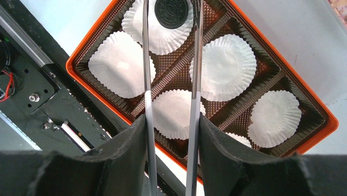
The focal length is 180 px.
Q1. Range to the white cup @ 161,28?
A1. ~10.1 inches.

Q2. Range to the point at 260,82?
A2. ~9.6 inches.

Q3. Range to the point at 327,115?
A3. ~9.3 inches.

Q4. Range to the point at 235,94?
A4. ~10.4 inches.

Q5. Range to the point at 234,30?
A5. ~9.3 inches.

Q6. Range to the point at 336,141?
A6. ~12.0 inches.

